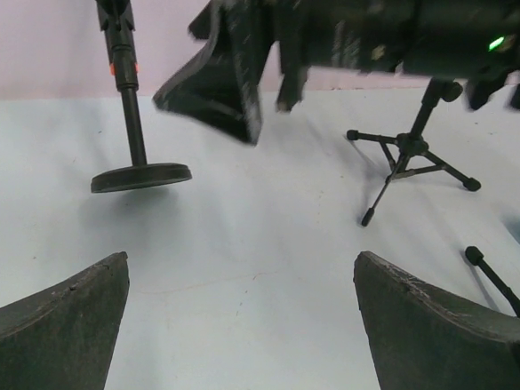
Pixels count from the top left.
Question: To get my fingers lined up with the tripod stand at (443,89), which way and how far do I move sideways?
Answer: 0.220 m right, more or less.

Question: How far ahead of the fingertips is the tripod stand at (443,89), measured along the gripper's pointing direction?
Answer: The tripod stand at (443,89) is 0.292 m ahead.

